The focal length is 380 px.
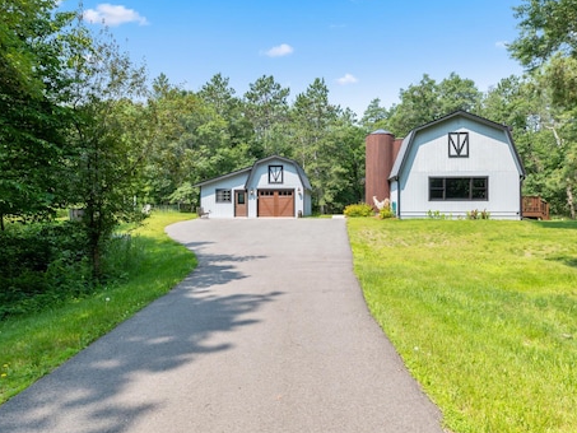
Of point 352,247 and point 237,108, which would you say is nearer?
point 352,247

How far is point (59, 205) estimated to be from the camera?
867 cm

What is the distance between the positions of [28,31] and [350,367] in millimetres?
9005

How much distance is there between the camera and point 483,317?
213 inches

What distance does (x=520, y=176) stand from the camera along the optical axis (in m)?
20.1

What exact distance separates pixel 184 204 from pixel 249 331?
35.9 meters

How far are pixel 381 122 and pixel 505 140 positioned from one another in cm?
3185

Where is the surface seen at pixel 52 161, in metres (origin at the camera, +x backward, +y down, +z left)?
(-8.38, -1.22, 5.12)

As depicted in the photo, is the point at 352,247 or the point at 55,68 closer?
the point at 55,68

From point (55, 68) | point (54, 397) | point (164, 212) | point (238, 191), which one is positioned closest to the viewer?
point (54, 397)

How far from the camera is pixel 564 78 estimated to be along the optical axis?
7904mm

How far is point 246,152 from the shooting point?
4261cm

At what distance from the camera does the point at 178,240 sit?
50.6ft

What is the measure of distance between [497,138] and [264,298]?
18979 mm

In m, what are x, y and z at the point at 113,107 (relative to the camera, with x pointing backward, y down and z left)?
(-8.96, -2.58, 4.09)

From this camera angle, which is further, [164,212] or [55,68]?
[164,212]

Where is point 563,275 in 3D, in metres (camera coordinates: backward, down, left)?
(-8.42, 1.34, -6.29)

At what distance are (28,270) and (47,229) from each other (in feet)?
3.64

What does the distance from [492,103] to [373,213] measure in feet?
116

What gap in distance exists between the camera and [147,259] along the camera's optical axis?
11.2 m

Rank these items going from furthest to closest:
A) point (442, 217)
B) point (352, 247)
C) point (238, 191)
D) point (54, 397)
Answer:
point (238, 191) > point (442, 217) > point (352, 247) > point (54, 397)

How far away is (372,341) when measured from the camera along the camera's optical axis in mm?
4623

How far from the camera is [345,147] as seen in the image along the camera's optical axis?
1576 inches
